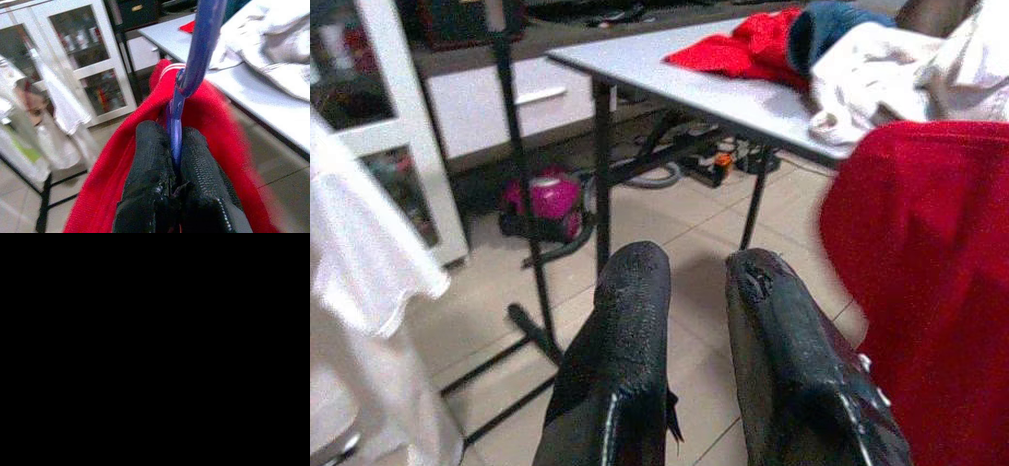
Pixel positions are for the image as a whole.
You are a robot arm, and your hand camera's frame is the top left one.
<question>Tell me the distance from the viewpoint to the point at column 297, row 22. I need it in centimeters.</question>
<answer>about 23.1 centimeters</answer>
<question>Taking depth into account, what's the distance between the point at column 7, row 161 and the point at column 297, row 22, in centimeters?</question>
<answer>about 108.4 centimeters</answer>
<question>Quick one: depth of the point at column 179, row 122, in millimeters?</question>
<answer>about 85 millimeters</answer>
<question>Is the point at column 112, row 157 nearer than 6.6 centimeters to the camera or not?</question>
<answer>no</answer>
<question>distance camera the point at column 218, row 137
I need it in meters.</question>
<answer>about 0.100 meters</answer>
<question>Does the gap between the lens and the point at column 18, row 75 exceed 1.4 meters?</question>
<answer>no</answer>
